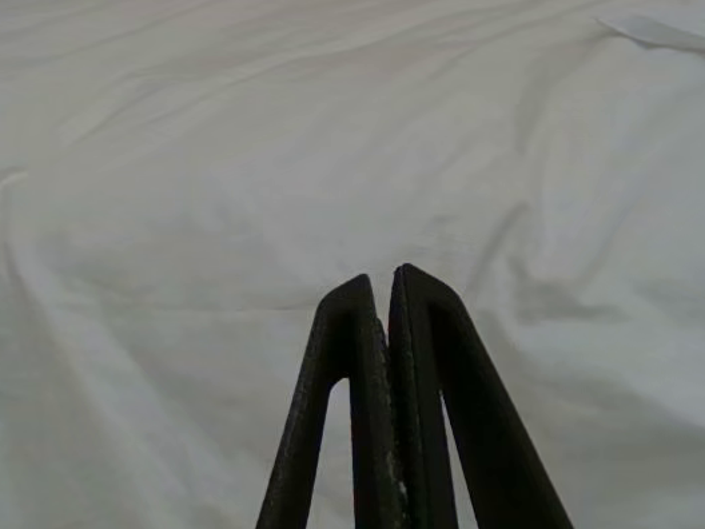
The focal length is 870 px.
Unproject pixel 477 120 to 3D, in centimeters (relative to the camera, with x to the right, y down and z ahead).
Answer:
(7.2, -8.3, 51.6)

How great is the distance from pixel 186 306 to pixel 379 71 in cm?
22.4

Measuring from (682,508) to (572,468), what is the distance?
0.187ft

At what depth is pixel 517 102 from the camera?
1.750 feet

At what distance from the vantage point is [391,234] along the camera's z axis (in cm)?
45.9

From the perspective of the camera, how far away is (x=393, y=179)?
48.0cm

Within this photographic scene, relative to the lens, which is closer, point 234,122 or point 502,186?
point 502,186

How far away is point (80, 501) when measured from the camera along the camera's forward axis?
1.473 ft

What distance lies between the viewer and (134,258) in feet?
1.54

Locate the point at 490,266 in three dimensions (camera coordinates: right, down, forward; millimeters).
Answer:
(72, 2, 453)

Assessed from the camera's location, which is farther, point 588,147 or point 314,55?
point 314,55

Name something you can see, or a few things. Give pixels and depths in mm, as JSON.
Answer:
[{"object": "white duvet", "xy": [94, 249], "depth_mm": 475}]

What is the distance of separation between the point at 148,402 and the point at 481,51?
34.3 centimetres

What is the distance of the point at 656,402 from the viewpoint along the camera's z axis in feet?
1.36

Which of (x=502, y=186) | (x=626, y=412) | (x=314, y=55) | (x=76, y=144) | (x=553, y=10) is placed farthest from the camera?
(x=553, y=10)

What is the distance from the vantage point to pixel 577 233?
0.46 meters

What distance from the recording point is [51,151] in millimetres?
521
